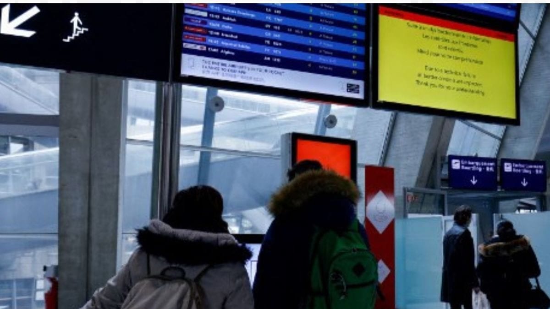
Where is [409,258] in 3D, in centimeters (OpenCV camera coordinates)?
(199, 154, 983)

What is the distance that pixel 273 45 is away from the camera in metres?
3.91

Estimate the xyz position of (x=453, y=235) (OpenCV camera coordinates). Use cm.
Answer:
(175, 80, 653)

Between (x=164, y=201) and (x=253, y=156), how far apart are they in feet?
22.8

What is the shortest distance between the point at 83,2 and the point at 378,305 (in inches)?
119

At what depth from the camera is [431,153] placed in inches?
448

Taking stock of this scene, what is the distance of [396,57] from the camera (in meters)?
4.41

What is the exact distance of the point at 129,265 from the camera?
250 centimetres

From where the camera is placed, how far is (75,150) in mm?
6906

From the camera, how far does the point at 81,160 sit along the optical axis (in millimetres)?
6914

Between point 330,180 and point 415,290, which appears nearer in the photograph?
point 330,180

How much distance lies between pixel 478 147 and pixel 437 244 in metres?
4.51

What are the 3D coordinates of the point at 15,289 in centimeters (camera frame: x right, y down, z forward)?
(-341, 177, 873)

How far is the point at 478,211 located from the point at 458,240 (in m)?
6.50

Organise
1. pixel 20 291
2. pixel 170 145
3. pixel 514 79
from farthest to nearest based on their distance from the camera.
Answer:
pixel 20 291, pixel 514 79, pixel 170 145

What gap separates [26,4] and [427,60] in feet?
8.85

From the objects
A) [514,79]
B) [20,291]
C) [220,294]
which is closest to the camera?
[220,294]

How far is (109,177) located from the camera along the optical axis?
7.07 m

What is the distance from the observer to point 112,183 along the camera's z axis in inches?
279

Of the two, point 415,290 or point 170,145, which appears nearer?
point 170,145

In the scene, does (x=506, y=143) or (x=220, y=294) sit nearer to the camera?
(x=220, y=294)

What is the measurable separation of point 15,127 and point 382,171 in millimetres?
4323

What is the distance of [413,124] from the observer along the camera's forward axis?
11.4 metres
